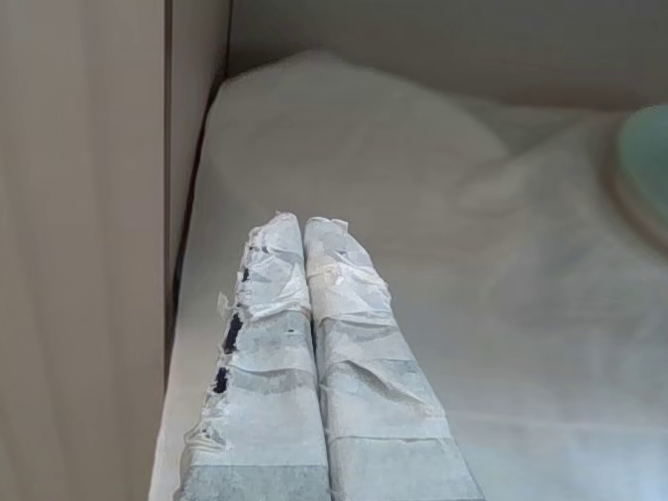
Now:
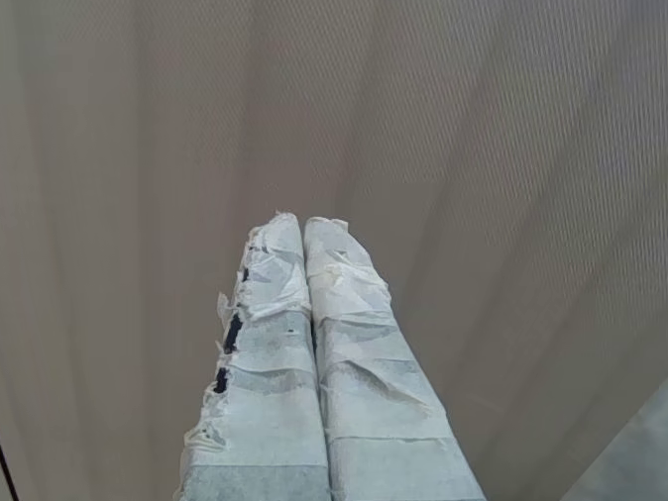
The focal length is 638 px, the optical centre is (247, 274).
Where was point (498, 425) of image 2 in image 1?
[24, 358]
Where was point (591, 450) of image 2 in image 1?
[135, 390]
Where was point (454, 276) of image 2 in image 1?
out of view
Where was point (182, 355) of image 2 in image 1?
out of view
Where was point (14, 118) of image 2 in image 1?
out of view
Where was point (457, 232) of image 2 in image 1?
out of view
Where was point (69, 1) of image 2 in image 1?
out of view
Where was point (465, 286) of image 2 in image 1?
out of view
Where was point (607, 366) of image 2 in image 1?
[73, 295]
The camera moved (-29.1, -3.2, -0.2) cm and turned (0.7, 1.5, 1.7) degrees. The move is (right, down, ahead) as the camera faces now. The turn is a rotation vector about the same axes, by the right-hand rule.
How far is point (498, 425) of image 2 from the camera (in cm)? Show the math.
In image 1: (24, 358)
Lens distortion: small
Corrected for the turn = (24, 358) rotated by (-0.7, -1.5, -1.7) degrees = (7, 374)
Parallax in x = 7 - 498 = -491 px
Pixels from centre = 7 - 247 = -240 px
Depth = (focal length · move right - pixels from centre · move ahead) / parallax = (638 · (-29.1) - (-240) · (-0.2)) / (-491) = (-18565.8 - 48) / (-491) = -18613.8 / (-491) = 37.9 cm
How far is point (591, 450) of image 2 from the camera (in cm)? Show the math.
In image 1: (135, 390)
Lens distortion: small
Corrected for the turn = (135, 390) rotated by (-0.7, -1.5, -1.7) degrees = (121, 402)
Parallax in x = 121 - 591 = -470 px
Pixels from centre = 121 - 247 = -126 px
Depth = (focal length · move right - pixels from centre · move ahead) / parallax = (638 · (-29.1) - (-126) · (-0.2)) / (-470) = (-18565.8 - 25.2) / (-470) = -18591 / (-470) = 39.6 cm
